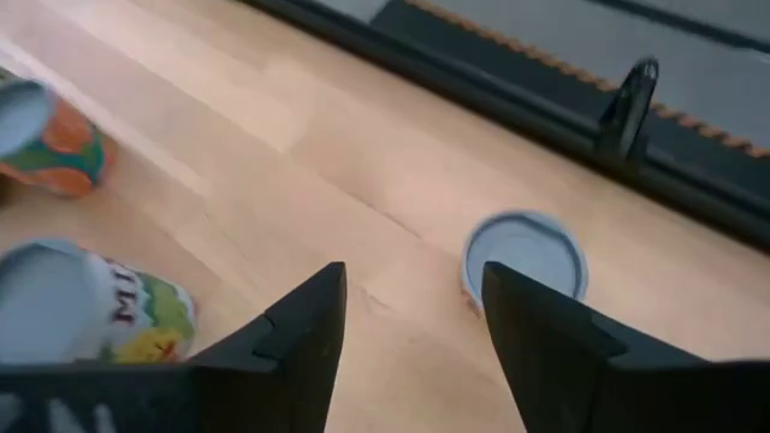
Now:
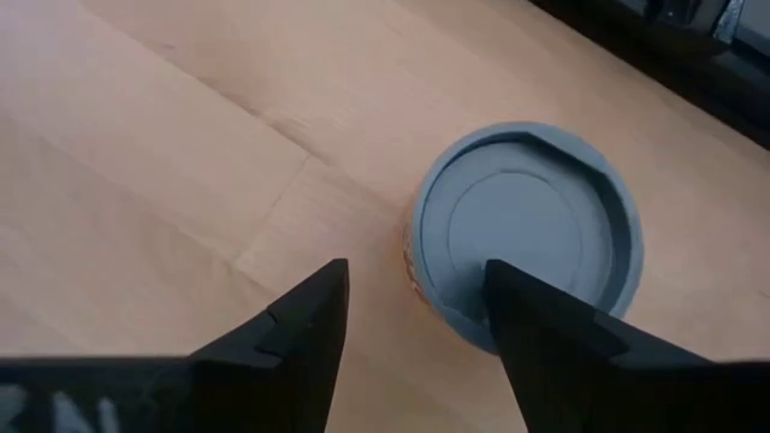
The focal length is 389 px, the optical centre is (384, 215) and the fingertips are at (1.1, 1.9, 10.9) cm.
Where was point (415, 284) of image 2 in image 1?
[467, 298]
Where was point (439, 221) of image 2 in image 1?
[478, 264]
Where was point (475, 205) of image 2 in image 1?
[496, 252]
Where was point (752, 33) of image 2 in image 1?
[658, 155]
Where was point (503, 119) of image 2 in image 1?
[508, 206]
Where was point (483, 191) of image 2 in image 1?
[500, 246]
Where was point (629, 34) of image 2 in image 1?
[587, 158]
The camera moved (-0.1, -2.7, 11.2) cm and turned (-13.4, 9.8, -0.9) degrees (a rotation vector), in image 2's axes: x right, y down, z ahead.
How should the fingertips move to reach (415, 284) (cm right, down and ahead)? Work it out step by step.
Match in image 1: (467, 298)
Lens distortion: small
With the camera's turn undone = (467, 298) rotated by (13.4, -9.8, 0.9) degrees = (397, 206)
Shift in y = 206 - 284 = -78 px
Pixels from centre = 206 - 215 = -9 px
Depth = (focal length * move down - pixels from centre * move ahead) / shift = (389 * (-2.7) - (-9) * 11.2) / (-78) = (-1050.3 - (-100.8)) / (-78) = -949.5 / (-78) = 12.2 cm
Right of the camera = (x - centre x) * depth / focal length = (415 - 384) * 12.2 / 389 = 1.0 cm
Down from the camera = (y - centre y) * depth / focal length = (284 - 215) * 12.2 / 389 = 2.2 cm
From the fingertips = (right, down, depth) - fingertips = (1.0, 2.2, 12.2) - (1.1, 1.9, 10.9) = (-0.1, 0.3, 1.3) cm
Would closing now pinch that exact spot? maybe
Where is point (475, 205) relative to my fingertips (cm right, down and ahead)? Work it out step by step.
Match in image 1: (496, 252)
Lens distortion: small
With the camera's turn undone = (496, 252) rotated by (13.4, -9.8, 0.9) degrees = (427, 162)
Shift in x = 427 - 475 = -48 px
Pixels from centre = 427 - 384 = 43 px
Depth = (focal length * move right - pixels from centre * move ahead) / shift = (389 * (-0.1) - 43 * 11.2) / (-48) = (-38.9 - 481.6) / (-48) = -520.5 / (-48) = 10.8 cm
Right of the camera = (x - centre x) * depth / focal length = (475 - 384) * 10.8 / 389 = 2.5 cm
Down from the camera = (y - centre y) * depth / focal length = (205 - 215) * 10.8 / 389 = -0.3 cm
From the fingertips = (right, down, depth) - fingertips = (2.5, -0.3, 10.8) - (1.1, 1.9, 10.9) = (1.4, -2.2, -0.1) cm
Would closing now pinch that exact spot? no
